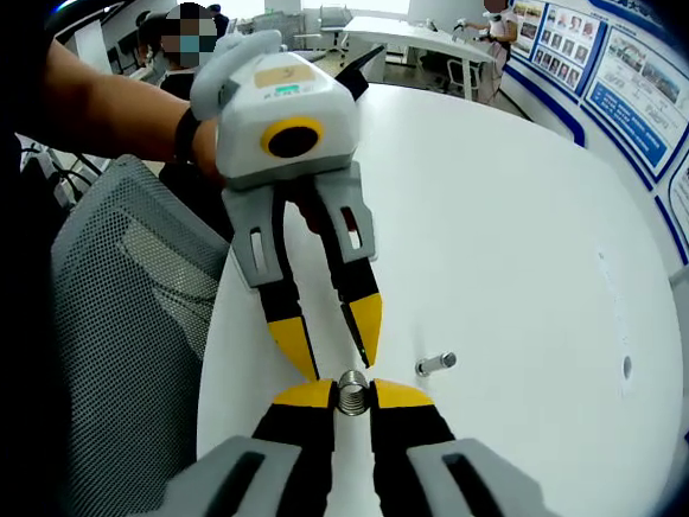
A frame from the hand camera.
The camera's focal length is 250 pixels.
<question>distance camera the point at column 396, row 281
[inches]</question>
<answer>9.7</answer>
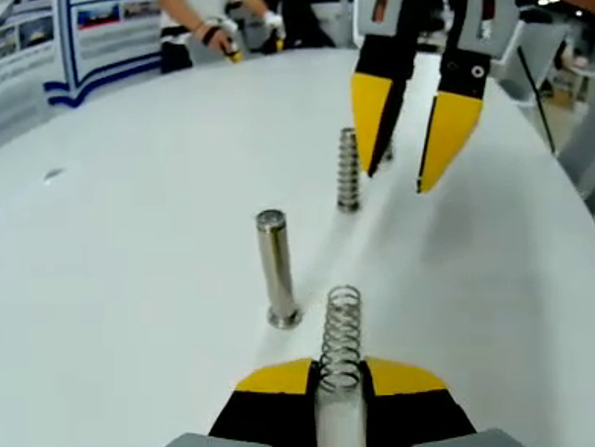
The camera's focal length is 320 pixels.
<question>distance camera the point at column 333, row 164
[inches]</question>
<answer>11.5</answer>
